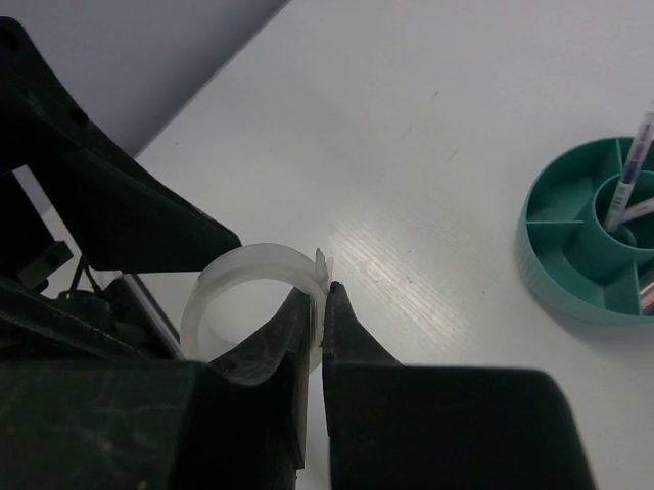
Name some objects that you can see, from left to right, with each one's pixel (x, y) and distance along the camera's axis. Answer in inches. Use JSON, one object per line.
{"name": "teal round desk organizer", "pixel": [580, 271], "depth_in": 14.1}
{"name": "clear pen", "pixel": [639, 150], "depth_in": 10.7}

